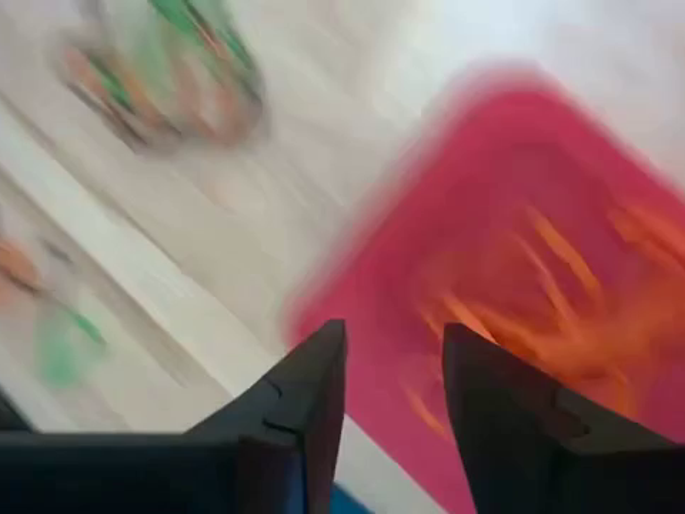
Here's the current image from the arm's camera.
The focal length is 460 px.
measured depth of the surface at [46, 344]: 35.7 centimetres
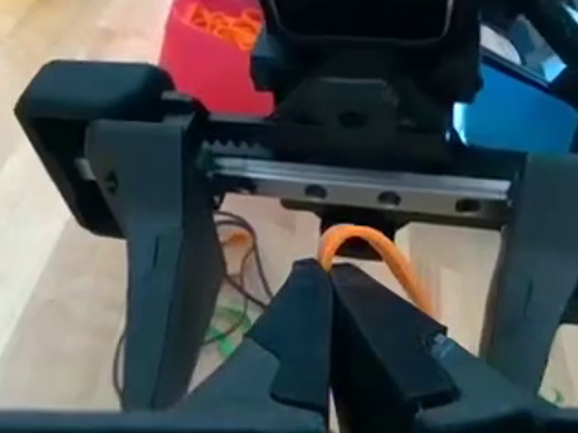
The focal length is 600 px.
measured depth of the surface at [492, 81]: 56.5 centimetres
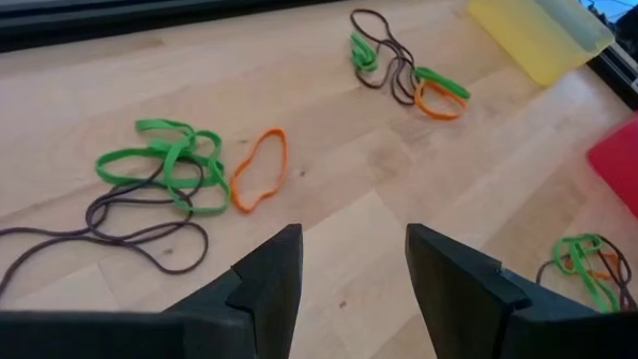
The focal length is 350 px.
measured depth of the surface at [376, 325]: 23.6 centimetres
